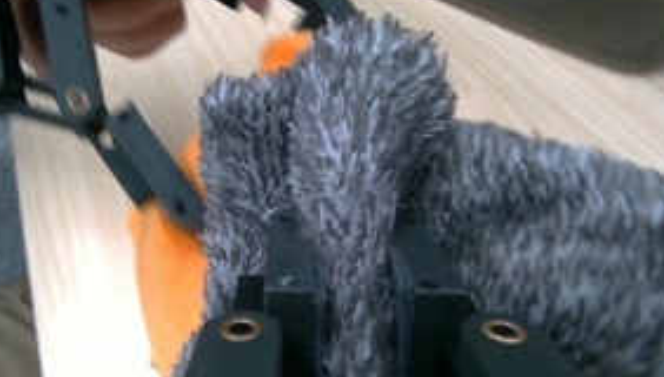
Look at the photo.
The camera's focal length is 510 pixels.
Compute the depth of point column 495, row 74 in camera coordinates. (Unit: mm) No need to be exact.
316 mm.
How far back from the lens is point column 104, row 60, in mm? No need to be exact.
350 mm.
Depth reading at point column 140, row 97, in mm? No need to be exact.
321 mm.
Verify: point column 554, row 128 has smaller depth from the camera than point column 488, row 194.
No.
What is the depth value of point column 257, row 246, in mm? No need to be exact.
88 mm.
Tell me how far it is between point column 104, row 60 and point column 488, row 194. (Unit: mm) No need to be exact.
332 mm.
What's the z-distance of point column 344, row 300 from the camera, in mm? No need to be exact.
75 mm.
